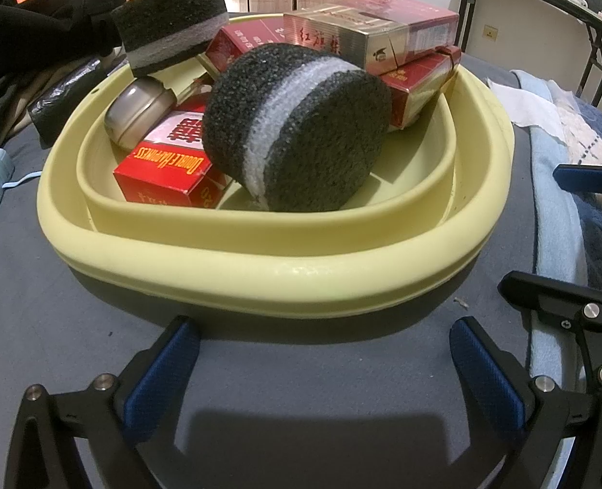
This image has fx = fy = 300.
Question: quick q: point <164, 137> under 3 inches from the cam? Yes or no?
Answer: no

Question: Locate a small metal tin with one point.
Answer: <138, 110>

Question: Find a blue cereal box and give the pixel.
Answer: I don't see a blue cereal box.

Question: Camera distance of point <107, 92>? Answer in a sentence.
Answer: The range from the camera to point <107, 92> is 6 inches.

